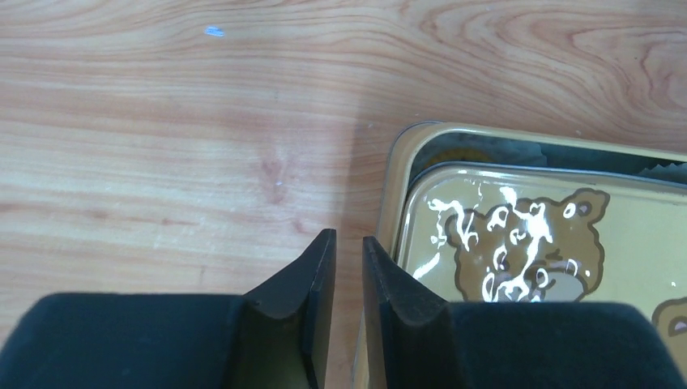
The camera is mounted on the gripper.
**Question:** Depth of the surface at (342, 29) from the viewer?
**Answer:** Its depth is about 17.8 cm.

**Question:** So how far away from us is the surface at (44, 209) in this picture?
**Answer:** About 19.9 cm from the camera.

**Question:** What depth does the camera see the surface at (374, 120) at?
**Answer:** Depth: 18.7 cm.

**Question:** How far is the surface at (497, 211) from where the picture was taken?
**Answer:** Looks like 13.4 cm.

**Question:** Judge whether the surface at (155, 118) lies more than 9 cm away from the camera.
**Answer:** Yes

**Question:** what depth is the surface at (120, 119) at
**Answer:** It's roughly 18.8 cm from the lens.

